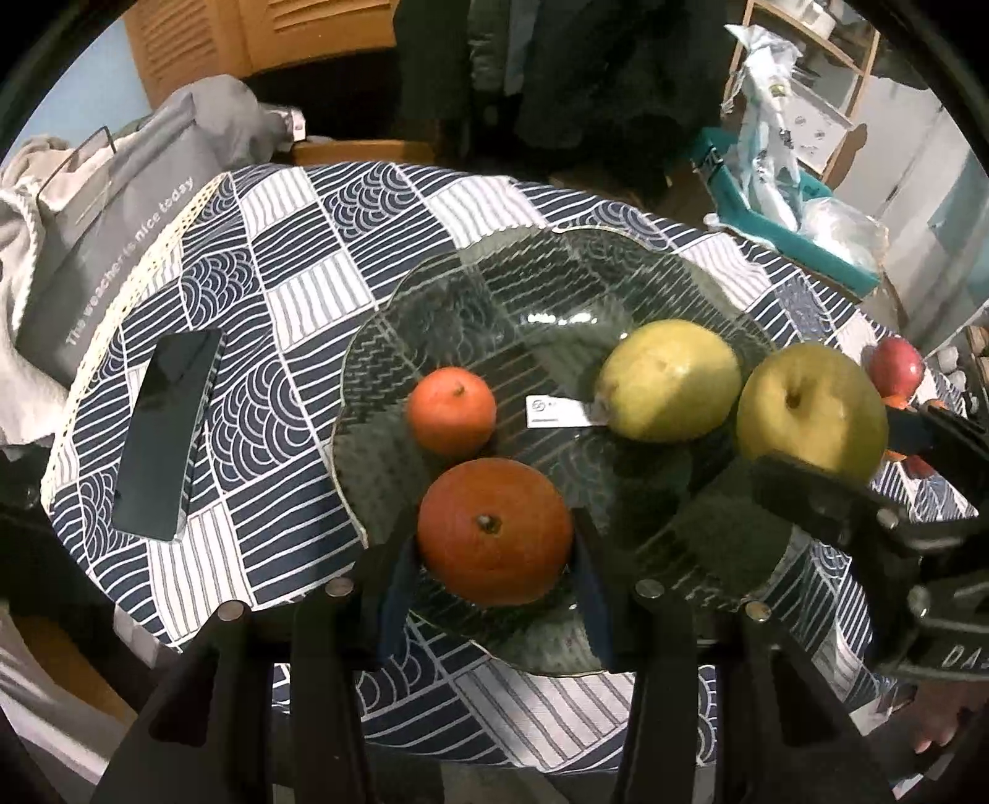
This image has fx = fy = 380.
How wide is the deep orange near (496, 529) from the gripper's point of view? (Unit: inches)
1.7 in.
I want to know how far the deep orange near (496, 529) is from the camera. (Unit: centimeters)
9.0 cm.
